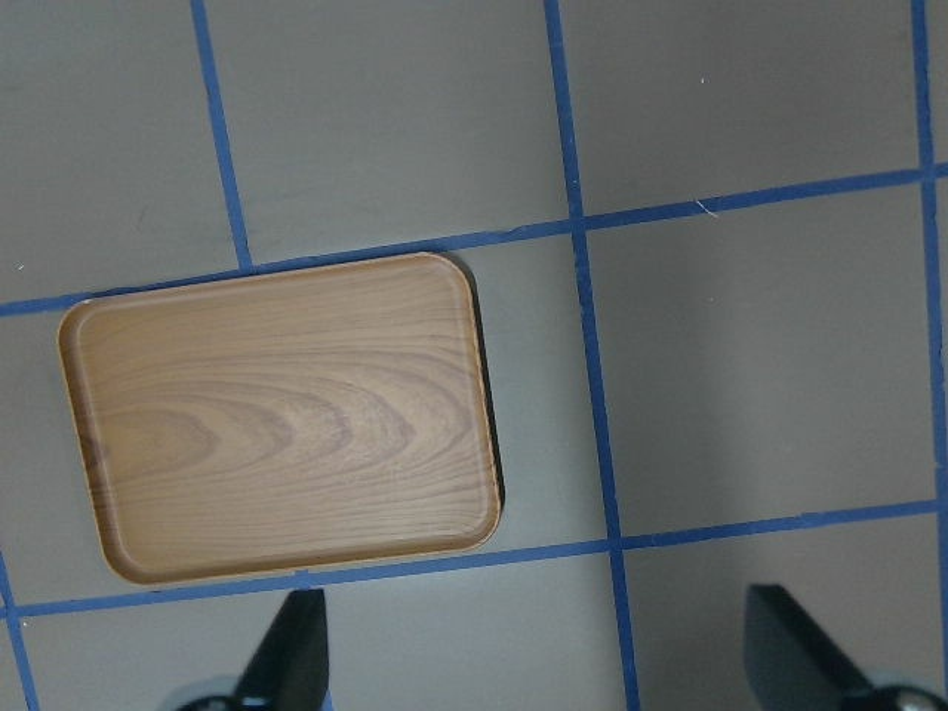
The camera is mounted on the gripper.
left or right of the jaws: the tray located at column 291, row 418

left

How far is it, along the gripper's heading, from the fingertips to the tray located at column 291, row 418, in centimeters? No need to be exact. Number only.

36

